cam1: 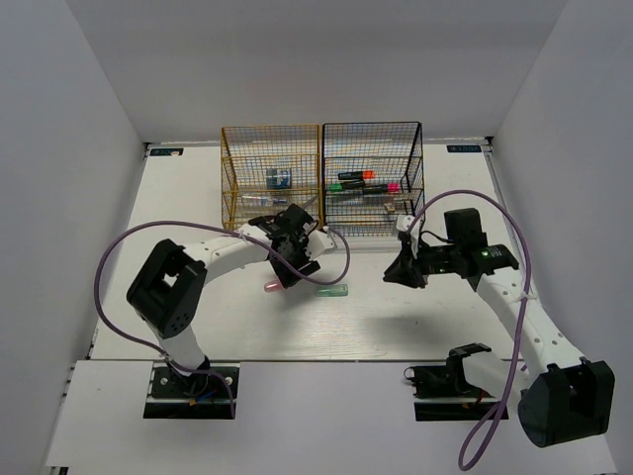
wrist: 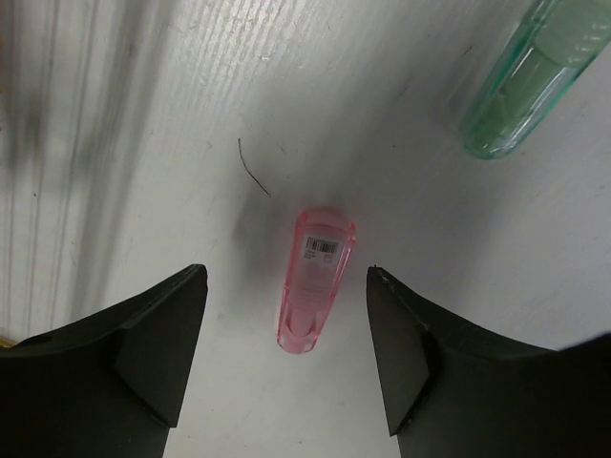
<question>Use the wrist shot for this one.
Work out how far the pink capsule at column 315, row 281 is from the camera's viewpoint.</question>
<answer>0.170 metres</answer>
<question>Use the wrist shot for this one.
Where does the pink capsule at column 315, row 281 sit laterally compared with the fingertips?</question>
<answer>Right 0.013 metres</answer>
